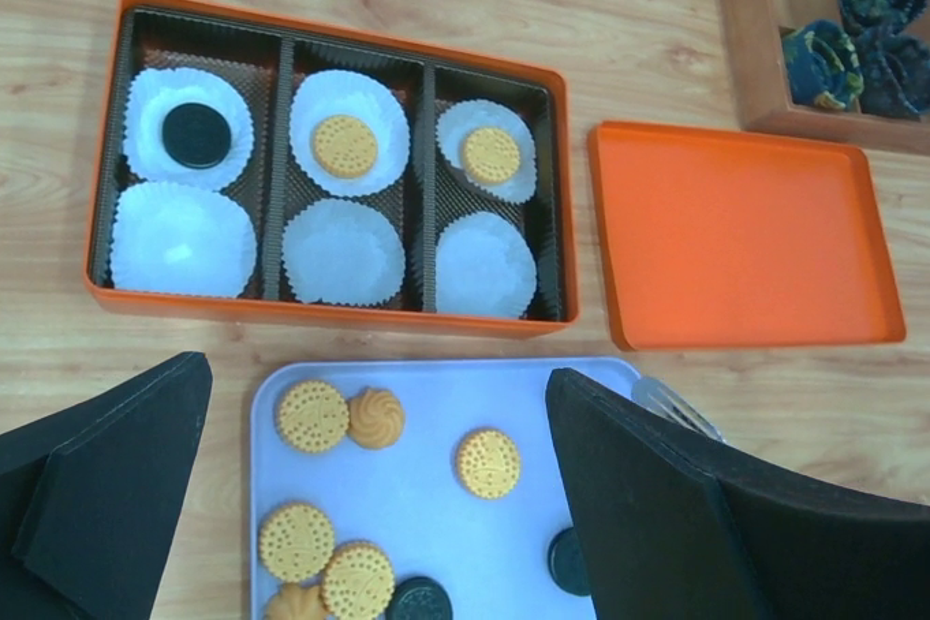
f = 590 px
Q: Without any mirroring error, which side of the gripper does the round black cookie near column 195, row 129 show up on in the camera image, right or left?
A: left
Q: Would it be wrong to say the gripper is to the left of the round black cookie near column 195, row 129 in the wrist camera image?
A: yes
Q: To bring the orange box near column 260, row 49 to the middle of the view, should the image content be dragged left or right?
A: right
